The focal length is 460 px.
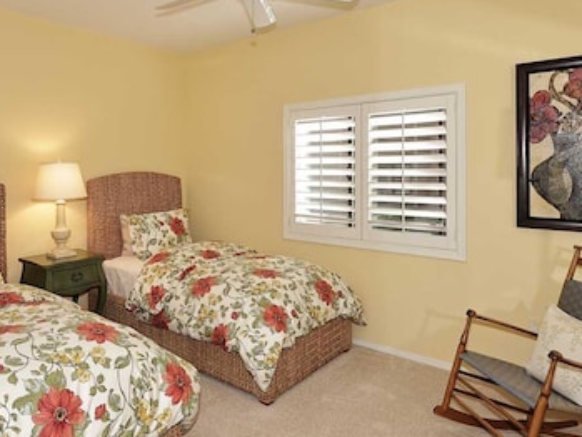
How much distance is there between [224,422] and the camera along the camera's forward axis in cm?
268

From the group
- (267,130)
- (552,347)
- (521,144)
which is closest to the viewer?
(552,347)

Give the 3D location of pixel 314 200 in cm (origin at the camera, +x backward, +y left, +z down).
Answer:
(-397, -18, -17)

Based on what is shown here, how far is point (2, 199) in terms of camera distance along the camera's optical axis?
3233 mm

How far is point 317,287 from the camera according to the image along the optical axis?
3.36 m

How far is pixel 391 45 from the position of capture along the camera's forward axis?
11.2 feet

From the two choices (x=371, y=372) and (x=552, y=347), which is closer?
(x=552, y=347)

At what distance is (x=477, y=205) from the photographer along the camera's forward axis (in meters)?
3.24

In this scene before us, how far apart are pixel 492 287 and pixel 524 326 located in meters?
0.28

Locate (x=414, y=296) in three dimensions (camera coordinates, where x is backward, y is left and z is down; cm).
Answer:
(-356, -87, 54)

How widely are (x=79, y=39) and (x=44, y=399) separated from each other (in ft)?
10.3

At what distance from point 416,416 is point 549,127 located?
187 centimetres

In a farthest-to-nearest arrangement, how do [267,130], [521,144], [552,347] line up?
[267,130] > [521,144] > [552,347]

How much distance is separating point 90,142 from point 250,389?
2.48m

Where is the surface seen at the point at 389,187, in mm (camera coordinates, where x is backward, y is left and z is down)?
(-3551, -717, -251)

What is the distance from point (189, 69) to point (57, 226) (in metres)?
2.18

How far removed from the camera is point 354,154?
3687 millimetres

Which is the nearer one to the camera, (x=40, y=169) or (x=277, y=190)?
(x=40, y=169)

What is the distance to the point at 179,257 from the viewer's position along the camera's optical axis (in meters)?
3.57

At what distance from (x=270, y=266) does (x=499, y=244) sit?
151 centimetres

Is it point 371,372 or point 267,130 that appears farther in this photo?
point 267,130

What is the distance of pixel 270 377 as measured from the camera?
2.79m

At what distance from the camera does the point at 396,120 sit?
346 cm
